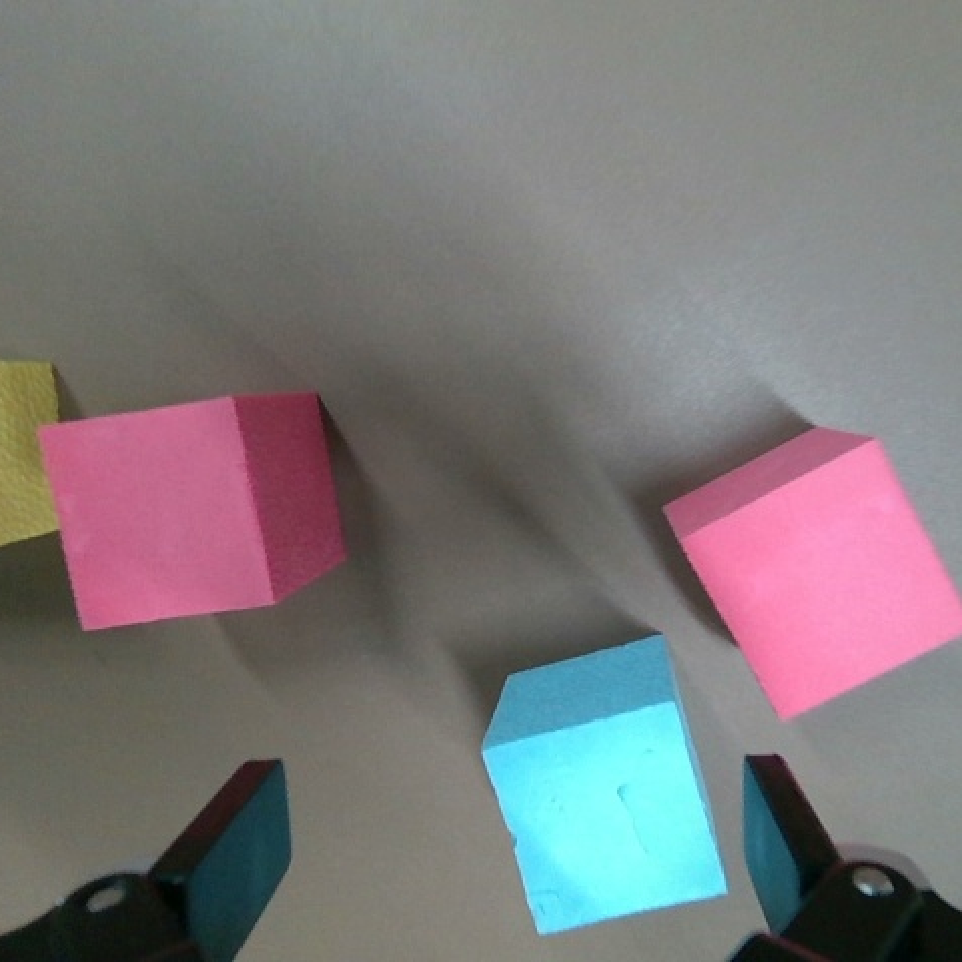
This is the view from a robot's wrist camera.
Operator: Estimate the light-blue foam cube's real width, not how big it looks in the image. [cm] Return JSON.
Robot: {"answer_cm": 5.7}
